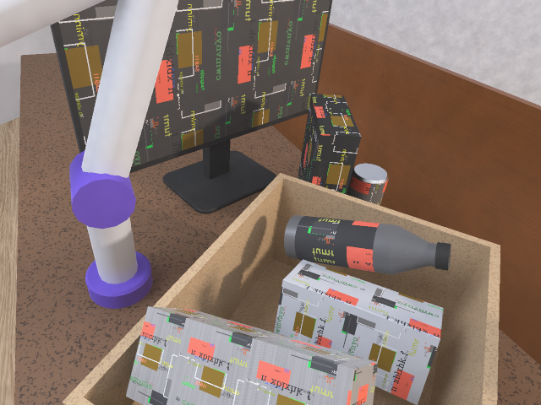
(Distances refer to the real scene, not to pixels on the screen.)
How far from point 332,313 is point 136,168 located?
1.435 ft

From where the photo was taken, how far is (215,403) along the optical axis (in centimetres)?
27.8

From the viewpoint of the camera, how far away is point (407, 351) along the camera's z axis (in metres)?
0.408

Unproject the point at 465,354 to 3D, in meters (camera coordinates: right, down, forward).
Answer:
(0.206, 0.162, 0.425)

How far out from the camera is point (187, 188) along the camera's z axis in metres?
0.808

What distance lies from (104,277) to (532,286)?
2.691 ft

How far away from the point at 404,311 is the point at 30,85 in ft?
4.315

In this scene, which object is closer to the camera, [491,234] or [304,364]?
[304,364]

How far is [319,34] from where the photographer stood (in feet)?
2.781

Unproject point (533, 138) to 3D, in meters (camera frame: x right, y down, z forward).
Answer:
(0.490, -0.119, 0.758)

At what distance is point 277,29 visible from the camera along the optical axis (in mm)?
756

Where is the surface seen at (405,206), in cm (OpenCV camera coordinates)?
(36.5, 1.0, 108.3)

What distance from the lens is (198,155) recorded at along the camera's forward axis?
37.08 inches

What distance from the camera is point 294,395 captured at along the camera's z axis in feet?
0.835

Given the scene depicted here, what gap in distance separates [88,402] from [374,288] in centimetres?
31.8

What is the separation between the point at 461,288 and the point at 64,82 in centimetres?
61.7

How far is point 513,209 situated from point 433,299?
0.383 metres

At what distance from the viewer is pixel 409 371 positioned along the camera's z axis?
412 mm

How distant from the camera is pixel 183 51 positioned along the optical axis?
0.634 metres
